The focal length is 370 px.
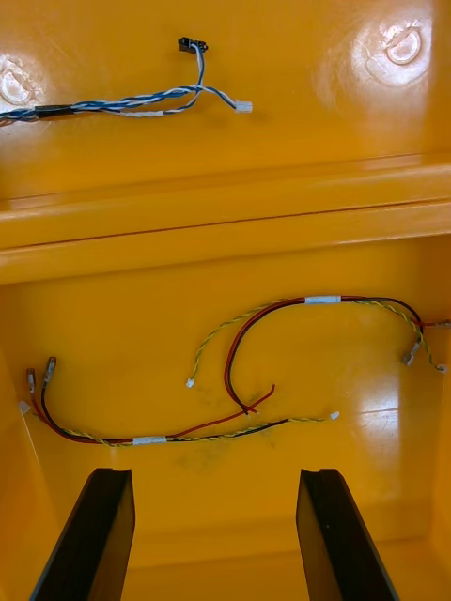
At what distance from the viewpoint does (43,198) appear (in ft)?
0.667

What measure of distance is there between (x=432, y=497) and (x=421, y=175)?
26.8cm

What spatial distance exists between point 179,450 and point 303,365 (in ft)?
0.357

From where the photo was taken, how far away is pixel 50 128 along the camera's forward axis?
0.200m

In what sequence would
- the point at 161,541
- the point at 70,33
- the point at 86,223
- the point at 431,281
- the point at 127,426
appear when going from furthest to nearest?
1. the point at 161,541
2. the point at 127,426
3. the point at 431,281
4. the point at 70,33
5. the point at 86,223

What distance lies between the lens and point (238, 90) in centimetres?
19.8

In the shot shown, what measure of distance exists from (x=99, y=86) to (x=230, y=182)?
0.301 feet

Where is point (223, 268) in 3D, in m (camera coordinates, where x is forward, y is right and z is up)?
(0.229, 0.004, 0.020)

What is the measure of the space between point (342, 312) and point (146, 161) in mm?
153

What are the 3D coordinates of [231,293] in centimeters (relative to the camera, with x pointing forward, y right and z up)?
(23.4, 0.9, 0.4)

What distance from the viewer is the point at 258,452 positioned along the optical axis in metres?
0.274

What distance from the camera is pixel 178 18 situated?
0.186 metres

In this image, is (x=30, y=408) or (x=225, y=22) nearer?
(x=225, y=22)

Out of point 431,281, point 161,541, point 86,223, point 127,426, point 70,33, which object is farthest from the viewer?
point 161,541

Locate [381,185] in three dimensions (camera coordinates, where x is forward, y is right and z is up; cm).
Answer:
(15.7, 7.0, 4.9)

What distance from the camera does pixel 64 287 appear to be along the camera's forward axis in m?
0.228

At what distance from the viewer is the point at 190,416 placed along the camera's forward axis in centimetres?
26.1

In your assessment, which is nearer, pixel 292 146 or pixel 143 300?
pixel 292 146

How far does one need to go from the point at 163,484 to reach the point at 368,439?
0.519 ft

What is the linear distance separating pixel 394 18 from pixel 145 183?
157 mm

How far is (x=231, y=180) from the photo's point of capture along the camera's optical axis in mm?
191

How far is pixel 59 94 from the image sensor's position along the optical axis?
0.195 metres
